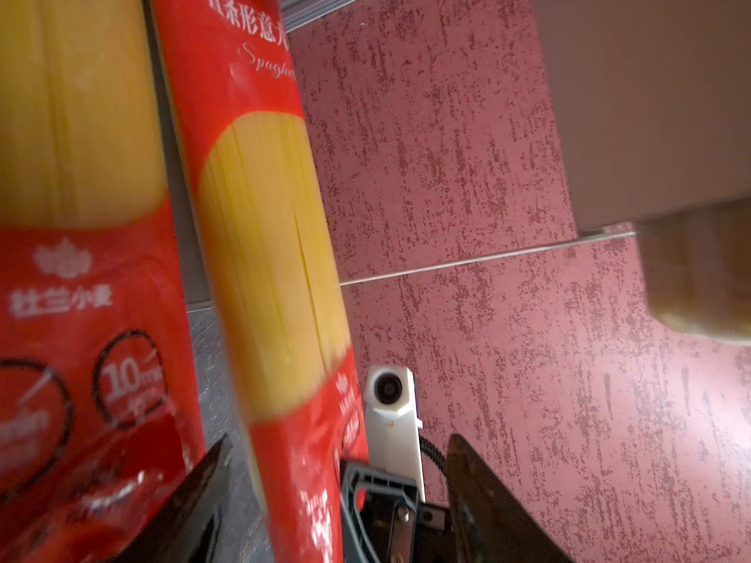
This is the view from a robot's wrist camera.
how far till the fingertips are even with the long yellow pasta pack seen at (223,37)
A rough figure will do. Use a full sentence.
Counting only the direction the gripper points, the long yellow pasta pack seen at (223,37) is ahead of the jaw tips by 0.08 m.
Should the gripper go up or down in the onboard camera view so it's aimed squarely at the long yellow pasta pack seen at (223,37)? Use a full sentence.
To face the long yellow pasta pack seen at (223,37) head-on, the arm should shift in its camera frame up.
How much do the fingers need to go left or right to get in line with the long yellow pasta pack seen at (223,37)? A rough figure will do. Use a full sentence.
With respect to the gripper tips, the lateral displacement of the long yellow pasta pack seen at (223,37) is 0.04 m to the left.
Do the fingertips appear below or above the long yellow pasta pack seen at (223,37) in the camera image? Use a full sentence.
The fingertips appear below the long yellow pasta pack seen at (223,37) in the camera image.
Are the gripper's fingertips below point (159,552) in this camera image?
No.
